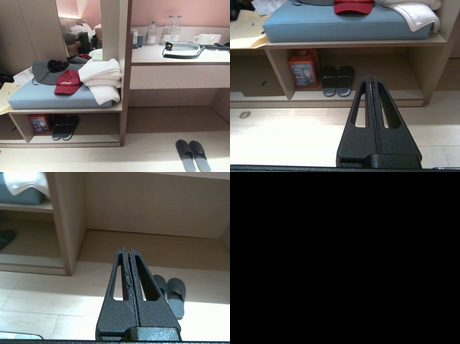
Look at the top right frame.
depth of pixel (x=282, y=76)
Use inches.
The depth is 33.7 inches.
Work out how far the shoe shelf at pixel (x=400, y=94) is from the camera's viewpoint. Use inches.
I'd estimate 36.0 inches.
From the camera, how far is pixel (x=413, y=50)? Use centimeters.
The camera is 104.3 centimeters from pixel (x=413, y=50).
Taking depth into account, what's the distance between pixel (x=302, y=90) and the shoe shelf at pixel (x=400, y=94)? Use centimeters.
~60.4 centimeters
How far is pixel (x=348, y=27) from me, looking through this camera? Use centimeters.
65.8 centimeters from the camera.
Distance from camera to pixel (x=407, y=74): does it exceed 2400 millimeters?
no
